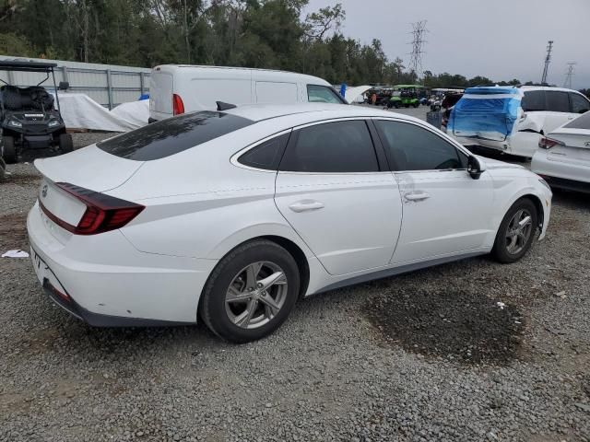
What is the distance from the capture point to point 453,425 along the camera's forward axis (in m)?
2.53

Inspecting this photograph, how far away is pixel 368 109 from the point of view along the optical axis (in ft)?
12.7

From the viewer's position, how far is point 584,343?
11.2 ft

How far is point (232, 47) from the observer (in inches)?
2008

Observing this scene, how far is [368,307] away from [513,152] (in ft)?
24.0

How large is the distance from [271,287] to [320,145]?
1076 mm

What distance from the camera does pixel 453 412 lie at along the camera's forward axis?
2629mm

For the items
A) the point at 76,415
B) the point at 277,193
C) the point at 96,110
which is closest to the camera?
the point at 76,415

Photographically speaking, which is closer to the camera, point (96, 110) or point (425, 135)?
point (425, 135)

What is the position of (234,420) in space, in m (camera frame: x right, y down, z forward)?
(-0.31, 1.04, 2.50)

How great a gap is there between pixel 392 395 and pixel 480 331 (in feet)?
3.61

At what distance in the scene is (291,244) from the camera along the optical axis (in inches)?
125

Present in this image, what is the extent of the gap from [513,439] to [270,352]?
1462 millimetres

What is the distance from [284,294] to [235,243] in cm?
57

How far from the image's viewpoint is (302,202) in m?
3.16

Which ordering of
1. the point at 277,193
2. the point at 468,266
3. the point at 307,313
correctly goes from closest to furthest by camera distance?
the point at 277,193, the point at 307,313, the point at 468,266

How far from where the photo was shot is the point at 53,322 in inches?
131

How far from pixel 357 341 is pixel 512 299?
1.60 metres

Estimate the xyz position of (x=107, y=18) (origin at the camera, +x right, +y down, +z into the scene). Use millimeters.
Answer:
(-15815, -17058, 40375)

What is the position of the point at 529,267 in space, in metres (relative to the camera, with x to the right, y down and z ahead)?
(2.34, 0.46, 4.78)

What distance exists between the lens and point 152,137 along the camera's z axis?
336 centimetres

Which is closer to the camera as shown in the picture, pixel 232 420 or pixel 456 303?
pixel 232 420
